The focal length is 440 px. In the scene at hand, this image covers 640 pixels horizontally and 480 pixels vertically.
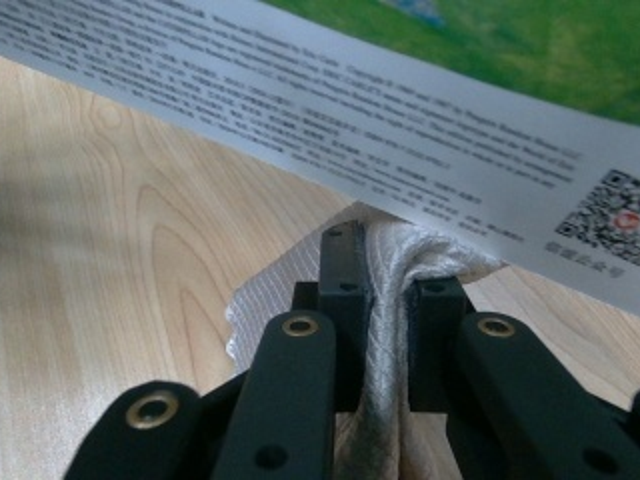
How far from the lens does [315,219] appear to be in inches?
8.08

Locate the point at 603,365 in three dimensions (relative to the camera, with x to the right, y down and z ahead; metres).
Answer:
(0.106, 0.047, 0.159)

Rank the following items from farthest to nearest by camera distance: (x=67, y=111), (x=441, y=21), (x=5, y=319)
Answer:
(x=67, y=111) > (x=5, y=319) > (x=441, y=21)

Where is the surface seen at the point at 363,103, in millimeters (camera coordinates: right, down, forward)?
(7, -21, 68)

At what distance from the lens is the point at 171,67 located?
0.08 m

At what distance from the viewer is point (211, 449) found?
6.3 cm

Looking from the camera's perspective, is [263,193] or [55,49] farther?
[263,193]

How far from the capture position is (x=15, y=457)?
0.496ft

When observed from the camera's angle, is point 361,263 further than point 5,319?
No

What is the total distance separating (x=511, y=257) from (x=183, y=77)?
6.7 cm

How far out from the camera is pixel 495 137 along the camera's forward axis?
6.2cm

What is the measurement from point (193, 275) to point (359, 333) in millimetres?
128

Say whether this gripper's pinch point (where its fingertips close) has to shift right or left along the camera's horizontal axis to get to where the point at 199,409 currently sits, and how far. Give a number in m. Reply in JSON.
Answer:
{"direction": "left", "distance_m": 0.028}

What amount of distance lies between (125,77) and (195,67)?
0.02 metres

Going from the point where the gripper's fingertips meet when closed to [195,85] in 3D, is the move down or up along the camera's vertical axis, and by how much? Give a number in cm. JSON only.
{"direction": "up", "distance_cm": 3.4}

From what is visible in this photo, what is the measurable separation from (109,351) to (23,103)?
18.6 centimetres

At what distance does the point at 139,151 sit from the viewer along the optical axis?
23.7 centimetres

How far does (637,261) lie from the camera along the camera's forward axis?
66mm

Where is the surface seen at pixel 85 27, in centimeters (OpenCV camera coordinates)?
(-4.2, -3.8, 7.8)

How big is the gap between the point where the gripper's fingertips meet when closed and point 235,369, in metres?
0.08

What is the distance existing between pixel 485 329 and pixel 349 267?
0.03 meters

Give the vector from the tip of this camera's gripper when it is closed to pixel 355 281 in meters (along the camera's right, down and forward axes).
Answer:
(-0.005, 0.001, -0.032)

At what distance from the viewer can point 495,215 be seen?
0.07 m

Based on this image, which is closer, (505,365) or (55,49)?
(505,365)

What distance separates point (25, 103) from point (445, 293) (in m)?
0.29

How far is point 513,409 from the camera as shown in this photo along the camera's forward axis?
0.05m

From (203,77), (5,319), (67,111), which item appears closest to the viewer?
(203,77)
